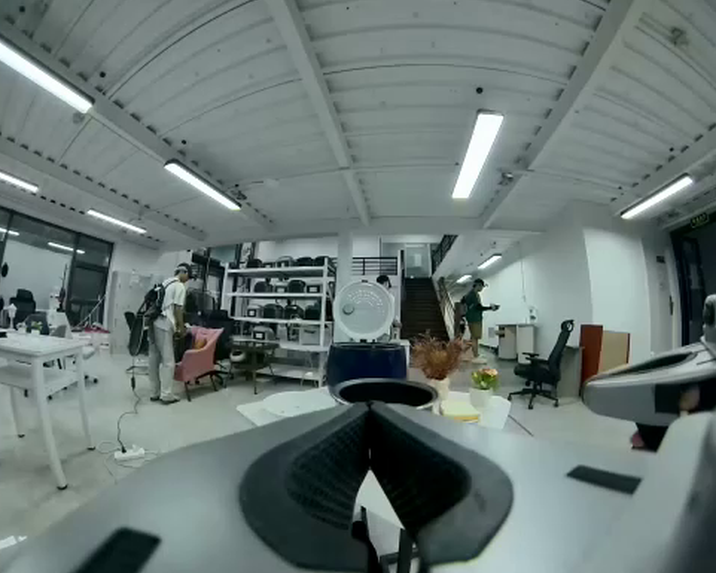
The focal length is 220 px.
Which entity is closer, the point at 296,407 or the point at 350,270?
the point at 296,407

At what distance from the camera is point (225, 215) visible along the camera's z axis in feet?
11.220

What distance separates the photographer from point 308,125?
180.0cm

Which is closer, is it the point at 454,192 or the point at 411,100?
the point at 411,100

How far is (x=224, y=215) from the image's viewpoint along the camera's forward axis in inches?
134.70

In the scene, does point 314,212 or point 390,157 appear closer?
point 390,157

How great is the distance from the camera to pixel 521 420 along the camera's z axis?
5.641 ft

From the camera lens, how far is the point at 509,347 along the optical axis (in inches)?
142.56

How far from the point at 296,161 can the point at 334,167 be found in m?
0.419

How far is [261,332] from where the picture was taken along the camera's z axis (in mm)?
3287

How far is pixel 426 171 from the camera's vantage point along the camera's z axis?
2.390 m

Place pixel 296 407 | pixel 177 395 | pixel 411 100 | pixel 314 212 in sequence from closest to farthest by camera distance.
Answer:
pixel 296 407
pixel 411 100
pixel 177 395
pixel 314 212

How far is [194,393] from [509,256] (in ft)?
18.651

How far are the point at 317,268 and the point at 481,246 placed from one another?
3128mm

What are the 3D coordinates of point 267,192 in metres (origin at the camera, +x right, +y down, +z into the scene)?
(-1.252, -1.300, 2.884)

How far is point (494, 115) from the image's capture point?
3.727ft

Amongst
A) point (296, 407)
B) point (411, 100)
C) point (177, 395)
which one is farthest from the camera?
point (177, 395)

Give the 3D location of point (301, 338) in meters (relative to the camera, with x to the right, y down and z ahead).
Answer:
(-0.811, 0.744, 3.126)

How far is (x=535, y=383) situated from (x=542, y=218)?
2.501 meters

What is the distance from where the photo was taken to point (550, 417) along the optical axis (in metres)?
1.662

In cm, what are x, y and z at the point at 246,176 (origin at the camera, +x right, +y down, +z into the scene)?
(-138.0, -137.0, 249.0)

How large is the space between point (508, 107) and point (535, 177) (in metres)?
1.139

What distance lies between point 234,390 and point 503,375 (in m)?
3.850
